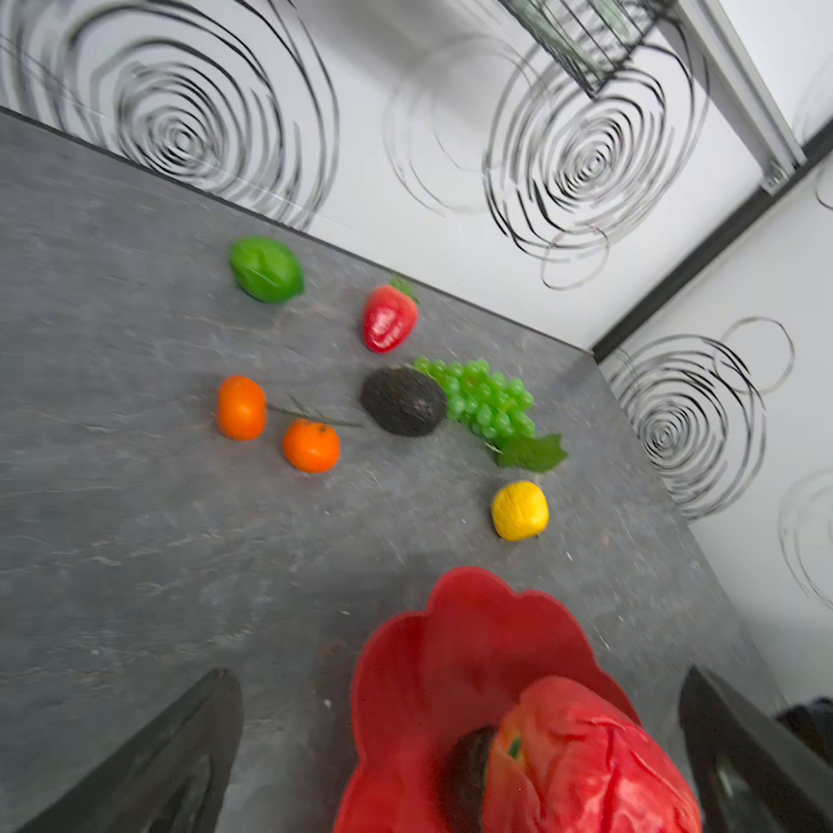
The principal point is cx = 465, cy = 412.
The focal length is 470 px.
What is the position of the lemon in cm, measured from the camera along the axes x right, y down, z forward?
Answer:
[5.4, 7.9, 43.7]
